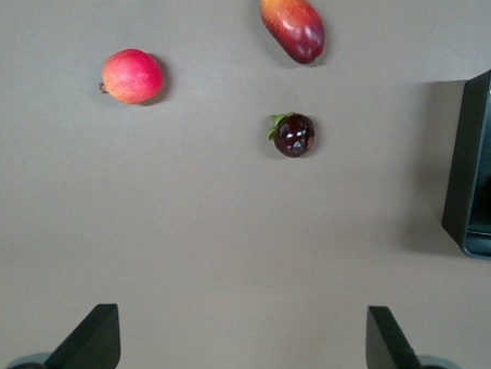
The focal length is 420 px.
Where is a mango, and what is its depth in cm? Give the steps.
Pixel: (293, 22)
Endpoints: (273, 36), (310, 5)
Apparent size = √((310 - 273)² + (36 - 5)²) = 48 px
Actual size ≈ 6.4 cm
Depth = focal length × actual size / apparent size = 420 × 6.4 / 48 = 56.0 cm
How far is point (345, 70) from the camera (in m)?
0.61
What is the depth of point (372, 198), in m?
0.63
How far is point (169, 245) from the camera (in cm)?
65.5
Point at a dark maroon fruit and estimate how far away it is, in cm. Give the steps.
Pixel: (291, 131)
Endpoints: (269, 134), (313, 134)
Apparent size = 313 - 269 = 44 px
Actual size ≈ 6.2 cm
Depth = focal length × actual size / apparent size = 420 × 6.2 / 44 = 59.2 cm
